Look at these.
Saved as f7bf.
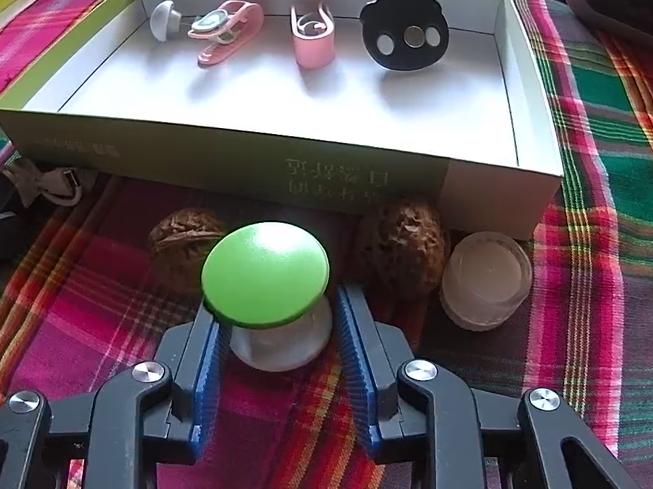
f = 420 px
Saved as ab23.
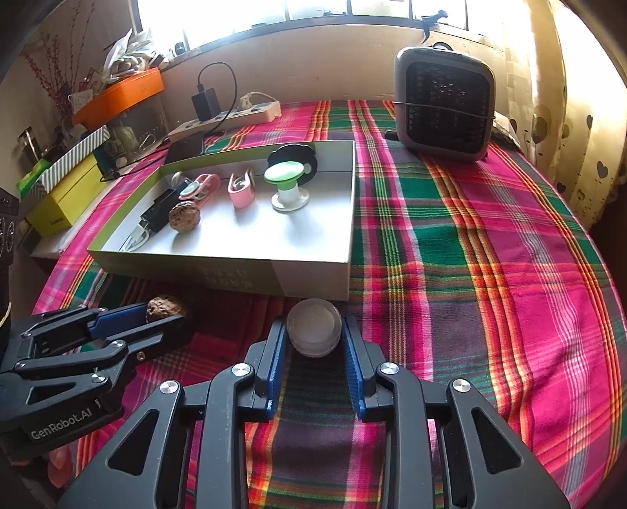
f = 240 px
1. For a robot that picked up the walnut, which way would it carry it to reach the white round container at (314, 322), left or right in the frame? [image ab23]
Right
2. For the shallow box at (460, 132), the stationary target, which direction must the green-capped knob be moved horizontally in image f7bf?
Right
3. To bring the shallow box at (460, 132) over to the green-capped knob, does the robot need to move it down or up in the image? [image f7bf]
Down
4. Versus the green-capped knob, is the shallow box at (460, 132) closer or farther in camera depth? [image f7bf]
Farther
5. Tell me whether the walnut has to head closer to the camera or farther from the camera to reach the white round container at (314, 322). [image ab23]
Closer
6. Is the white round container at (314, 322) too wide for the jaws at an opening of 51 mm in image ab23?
Nope
